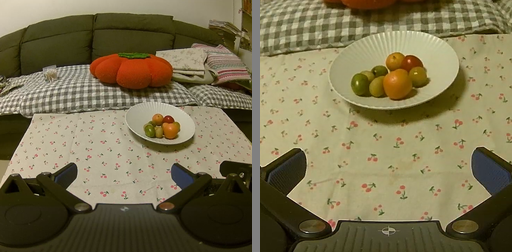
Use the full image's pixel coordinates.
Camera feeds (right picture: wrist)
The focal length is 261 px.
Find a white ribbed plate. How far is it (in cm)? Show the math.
Position in the image: (438, 52)
Opposite edges: (328, 70), (459, 70)
Apparent size = 459 − 328 = 131 px
Real size ≈ 21.0 cm
Depth = focal length × real size ÷ apparent size = 261 × 21.0 ÷ 131 = 41.8 cm
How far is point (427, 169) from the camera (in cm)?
30.4
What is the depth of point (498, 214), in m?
0.06
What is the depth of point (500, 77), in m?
0.42
